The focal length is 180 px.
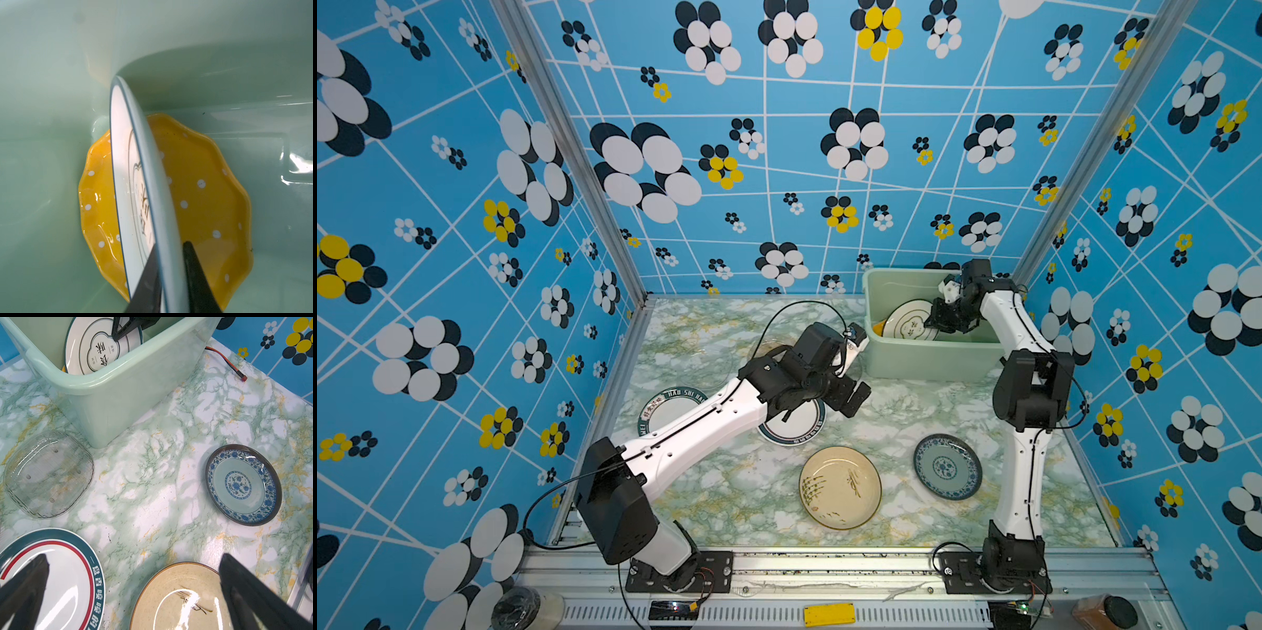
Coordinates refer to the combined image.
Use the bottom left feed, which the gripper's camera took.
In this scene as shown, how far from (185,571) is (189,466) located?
0.180 meters

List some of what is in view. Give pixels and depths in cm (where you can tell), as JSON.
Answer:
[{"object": "mint-green plastic bin", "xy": [115, 399], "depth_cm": 23.4}, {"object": "red-tipped cable", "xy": [244, 378]}, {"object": "blue-white plate", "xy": [243, 485], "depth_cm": 38.6}, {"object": "red ring", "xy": [67, 574]}, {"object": "cream plate", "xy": [178, 599], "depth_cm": 29.5}]

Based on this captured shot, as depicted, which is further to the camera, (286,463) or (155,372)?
(286,463)

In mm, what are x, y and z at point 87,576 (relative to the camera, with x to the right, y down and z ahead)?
(-112, 154, 275)

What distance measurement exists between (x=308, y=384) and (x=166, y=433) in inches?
16.72

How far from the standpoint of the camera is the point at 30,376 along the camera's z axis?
14.10 inches

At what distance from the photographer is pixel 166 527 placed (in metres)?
0.329

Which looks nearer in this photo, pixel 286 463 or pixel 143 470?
pixel 143 470

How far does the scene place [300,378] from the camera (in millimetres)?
525

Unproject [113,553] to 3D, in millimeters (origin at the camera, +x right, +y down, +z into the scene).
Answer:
(-73, 126, 297)

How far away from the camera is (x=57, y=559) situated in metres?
0.272

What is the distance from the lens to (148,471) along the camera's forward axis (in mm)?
354

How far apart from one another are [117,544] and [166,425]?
0.251m

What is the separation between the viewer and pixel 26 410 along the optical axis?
13.05 inches

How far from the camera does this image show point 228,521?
360mm

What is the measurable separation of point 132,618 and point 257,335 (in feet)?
2.212

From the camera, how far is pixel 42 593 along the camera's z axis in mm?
89
